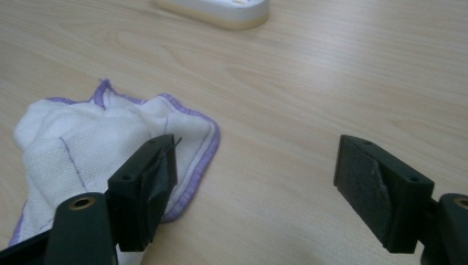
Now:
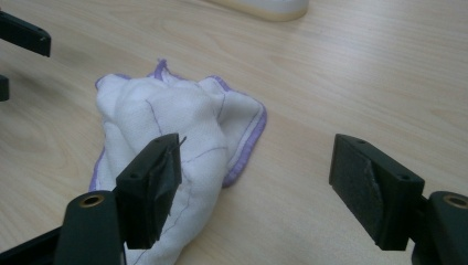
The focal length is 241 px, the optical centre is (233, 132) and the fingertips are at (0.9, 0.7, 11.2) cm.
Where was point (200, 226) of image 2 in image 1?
out of view
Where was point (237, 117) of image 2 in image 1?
[186, 140]
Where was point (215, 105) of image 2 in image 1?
[156, 131]
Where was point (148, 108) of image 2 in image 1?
[61, 147]
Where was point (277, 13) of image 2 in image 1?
[237, 21]
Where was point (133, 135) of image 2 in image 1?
[42, 180]
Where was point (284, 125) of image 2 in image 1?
[238, 145]
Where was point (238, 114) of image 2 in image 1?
[186, 137]
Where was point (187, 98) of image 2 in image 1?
[113, 130]
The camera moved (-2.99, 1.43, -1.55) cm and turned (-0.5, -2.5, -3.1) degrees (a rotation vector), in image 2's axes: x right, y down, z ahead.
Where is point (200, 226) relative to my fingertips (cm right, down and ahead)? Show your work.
Same point in image 1: out of view, so can't triangulate
Estimated depth ≈ 13.7 cm
Right of the camera = (x − centre x) × depth ÷ focal length = (200 − 233) × 13.7 ÷ 241 = -1.9 cm
Down from the camera = (y − centre y) × depth ÷ focal length = (226 − 132) × 13.7 ÷ 241 = 5.3 cm
From the fingertips = (right, down, depth) − fingertips = (-1.9, 5.3, 13.7) − (0.9, 0.7, 11.2) = (-2.8, 4.6, 2.5) cm
Is that point where the fingertips would close? no
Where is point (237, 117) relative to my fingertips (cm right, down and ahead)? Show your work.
Same point in image 1: (186, 140)
Lens distortion: small
Without the rotation = (186, 140) rotated by (0.5, 2.5, 3.1) degrees = (197, 136)
Shift in x = 197 − 237 = -40 px
Pixels from centre = 197 − 233 = -36 px
Depth = (focal length × move right − pixels from centre × move ahead) ÷ shift = (241 × (-2.99) − (-36) × (-1.55)) ÷ (-40) = (-720.59 − 55.8) ÷ (-40) = -776.39 ÷ (-40) = 19.4 cm
Right of the camera = (x − centre x) × depth ÷ focal length = (237 − 233) × 19.4 ÷ 241 = 0.3 cm
Down from the camera = (y − centre y) × depth ÷ focal length = (117 − 132) × 19.4 ÷ 241 = -1.2 cm
From the fingertips = (right, down, depth) − fingertips = (0.3, -1.2, 19.4) − (0.9, 0.7, 11.2) = (-0.6, -1.9, 8.2) cm
Is that point where the fingertips would close? no
